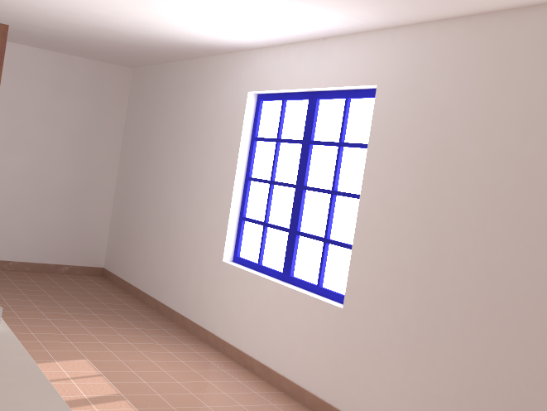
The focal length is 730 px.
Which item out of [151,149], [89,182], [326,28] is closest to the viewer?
[326,28]

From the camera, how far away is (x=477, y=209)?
3.82 meters

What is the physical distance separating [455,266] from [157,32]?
3.31 meters

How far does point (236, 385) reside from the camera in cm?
512

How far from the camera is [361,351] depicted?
14.7ft

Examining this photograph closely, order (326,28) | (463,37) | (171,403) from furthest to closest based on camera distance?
(326,28) → (171,403) → (463,37)

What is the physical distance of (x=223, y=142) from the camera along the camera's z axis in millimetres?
6391

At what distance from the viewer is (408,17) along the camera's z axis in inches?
167

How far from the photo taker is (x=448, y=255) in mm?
3960

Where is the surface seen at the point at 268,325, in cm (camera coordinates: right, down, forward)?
(-4, 88, 543)

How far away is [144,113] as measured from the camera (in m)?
8.15

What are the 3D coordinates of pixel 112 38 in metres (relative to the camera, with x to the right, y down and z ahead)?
(-1.46, -1.52, 6.63)

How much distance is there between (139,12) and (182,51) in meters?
1.55

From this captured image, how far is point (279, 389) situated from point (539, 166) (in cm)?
254

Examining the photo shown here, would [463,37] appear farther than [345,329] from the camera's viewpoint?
No

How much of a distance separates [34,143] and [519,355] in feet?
20.4

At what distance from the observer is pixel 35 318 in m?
6.13

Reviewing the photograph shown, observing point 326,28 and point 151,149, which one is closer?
point 326,28

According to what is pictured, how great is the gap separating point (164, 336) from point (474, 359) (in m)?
3.16

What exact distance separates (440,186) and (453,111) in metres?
0.41

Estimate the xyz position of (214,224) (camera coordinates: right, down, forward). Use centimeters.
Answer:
(-51, 16, 637)

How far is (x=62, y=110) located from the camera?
27.2 ft

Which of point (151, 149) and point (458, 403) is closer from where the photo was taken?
point (458, 403)
